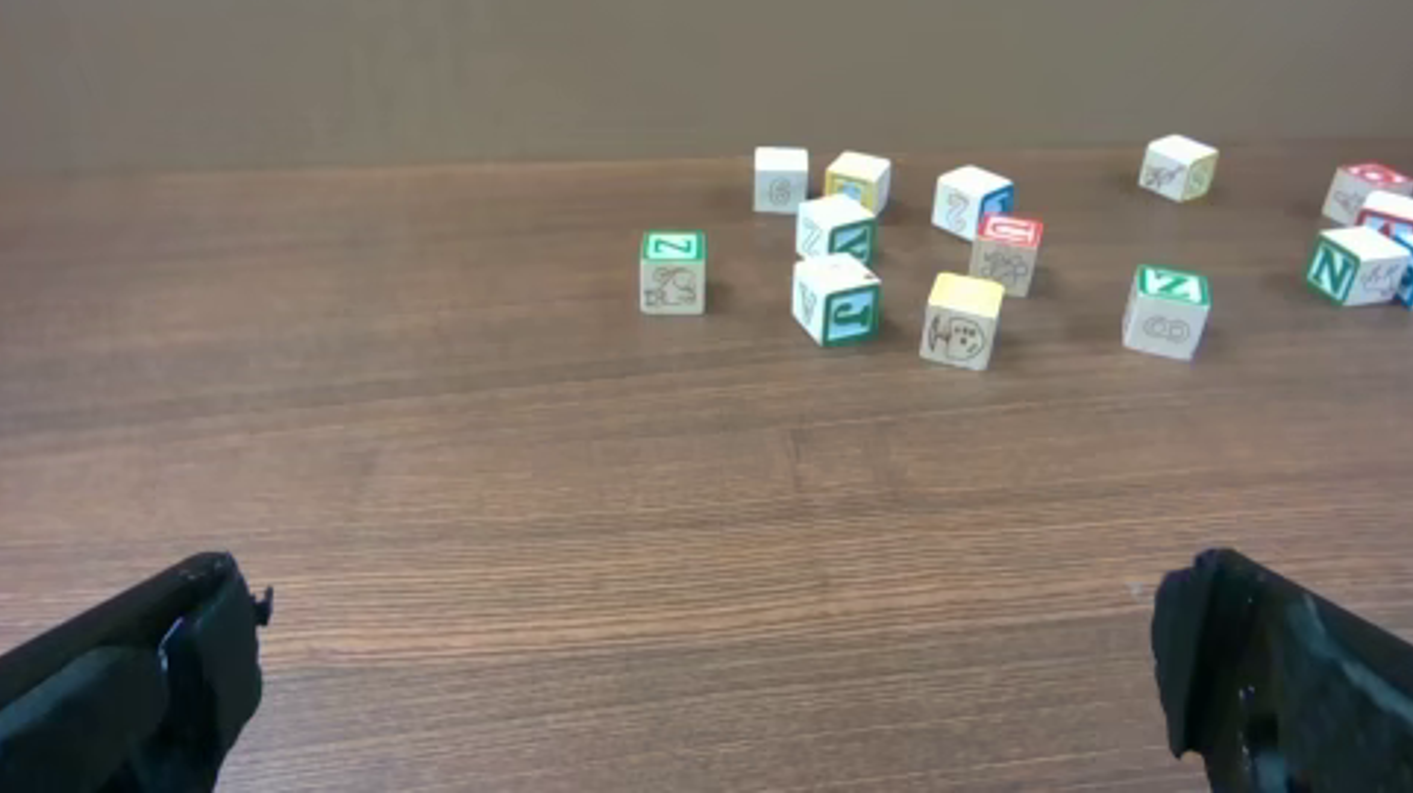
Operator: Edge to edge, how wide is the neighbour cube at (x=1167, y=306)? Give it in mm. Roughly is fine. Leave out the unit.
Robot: 34
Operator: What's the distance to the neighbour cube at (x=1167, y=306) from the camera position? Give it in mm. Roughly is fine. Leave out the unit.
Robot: 428
